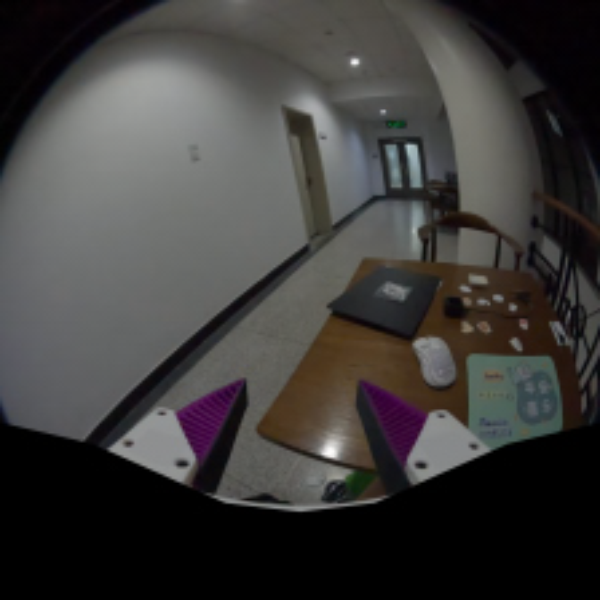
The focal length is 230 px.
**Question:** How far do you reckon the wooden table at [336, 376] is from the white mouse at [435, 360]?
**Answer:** Approx. 0.19 m

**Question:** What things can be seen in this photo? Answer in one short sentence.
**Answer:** There is a wooden table with a dark laptop-like item, a white mouse, a light green mat or booklet and small scattered pieces on it, plus a chair, a railing, a doorway and a corridor with glass doors at the end.

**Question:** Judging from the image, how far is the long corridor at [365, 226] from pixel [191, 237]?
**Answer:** Approx. 3.41 m

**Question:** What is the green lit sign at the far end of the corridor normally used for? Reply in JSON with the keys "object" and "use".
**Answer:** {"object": "green lit sign", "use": "showing people the way to an exit"}

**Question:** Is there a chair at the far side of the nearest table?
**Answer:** Yes, there is a wooden chair at the far side of the table.

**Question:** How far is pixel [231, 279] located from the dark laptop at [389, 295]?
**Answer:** Approx. 1.76 m

